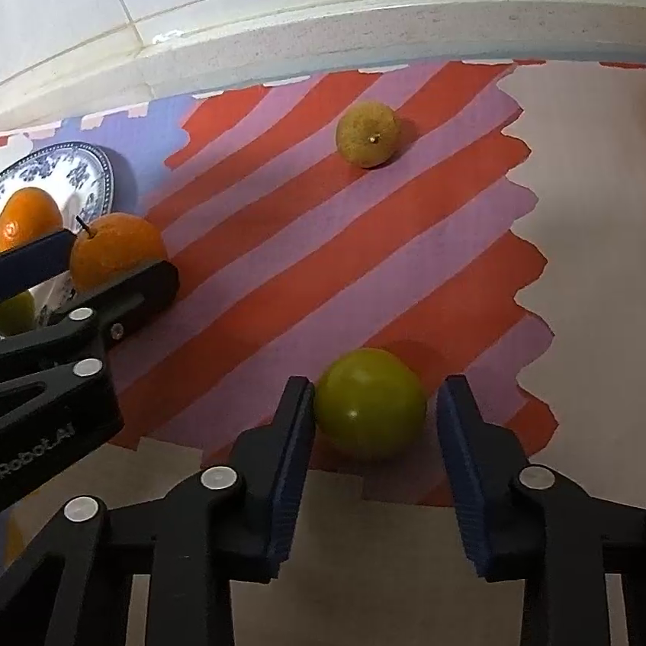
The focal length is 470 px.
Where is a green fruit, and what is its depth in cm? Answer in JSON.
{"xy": [371, 404], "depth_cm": 11.1}
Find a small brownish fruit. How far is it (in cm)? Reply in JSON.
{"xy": [367, 132], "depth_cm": 17.8}
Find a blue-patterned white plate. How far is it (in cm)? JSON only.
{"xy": [74, 170], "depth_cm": 23.4}
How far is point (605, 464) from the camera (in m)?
0.107
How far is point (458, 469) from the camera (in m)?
0.091
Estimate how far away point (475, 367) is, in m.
0.133
